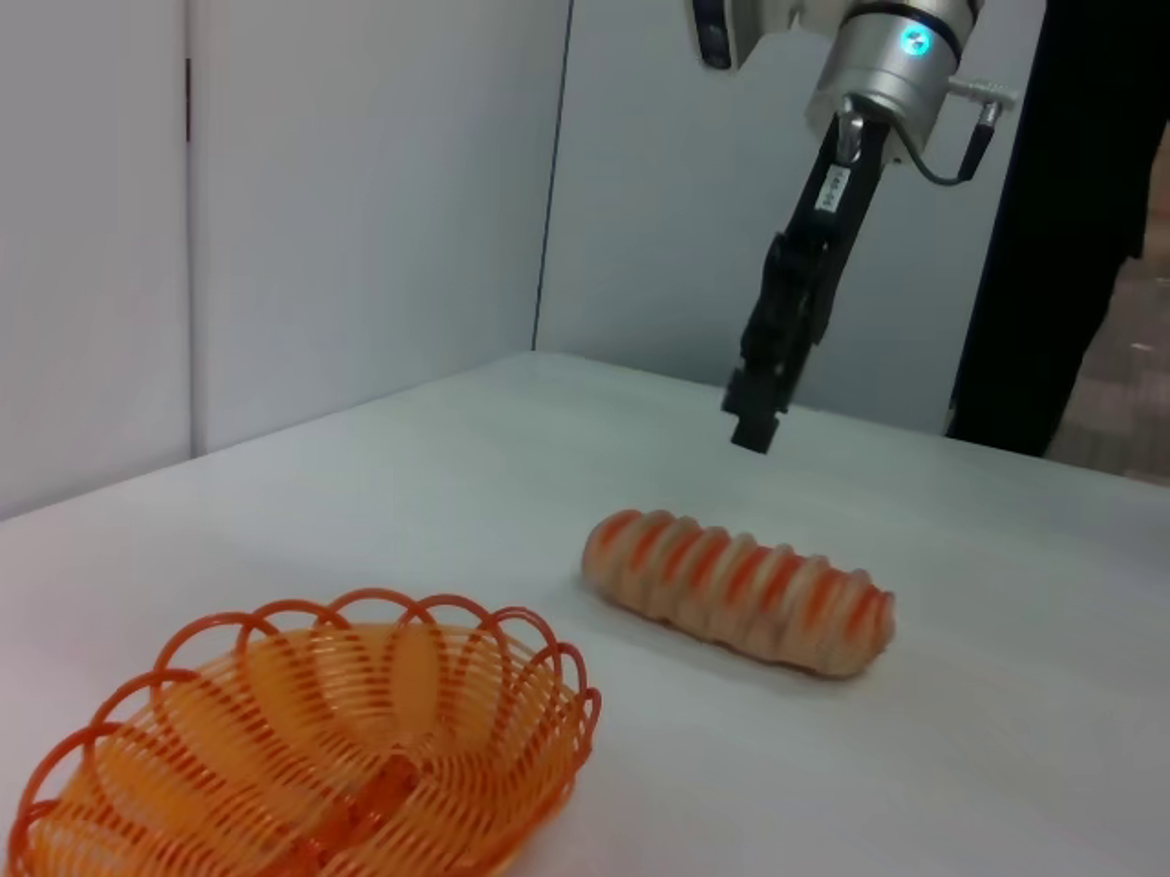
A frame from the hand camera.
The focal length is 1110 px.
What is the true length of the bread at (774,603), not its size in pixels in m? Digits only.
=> 0.14
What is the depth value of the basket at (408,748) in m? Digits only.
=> 0.39
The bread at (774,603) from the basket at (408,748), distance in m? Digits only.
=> 0.17
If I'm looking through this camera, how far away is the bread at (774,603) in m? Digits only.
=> 0.48
